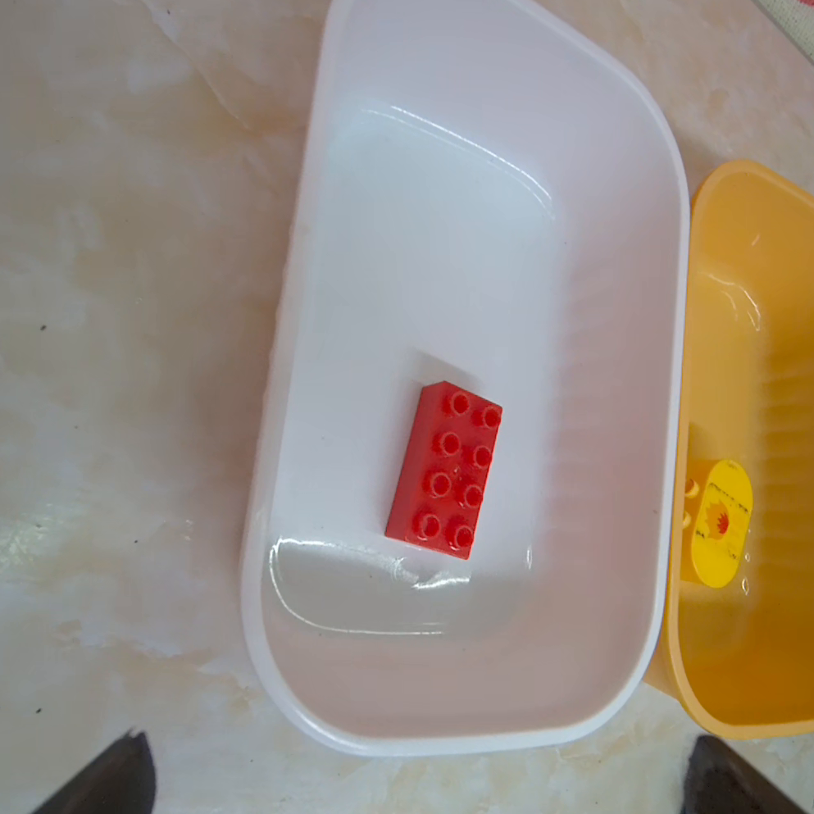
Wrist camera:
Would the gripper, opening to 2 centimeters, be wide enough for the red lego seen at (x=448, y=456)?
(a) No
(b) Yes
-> (a) No
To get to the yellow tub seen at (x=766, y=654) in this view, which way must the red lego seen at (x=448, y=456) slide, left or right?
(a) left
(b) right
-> (b) right
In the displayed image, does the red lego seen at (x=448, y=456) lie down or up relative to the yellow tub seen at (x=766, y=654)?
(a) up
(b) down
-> (a) up
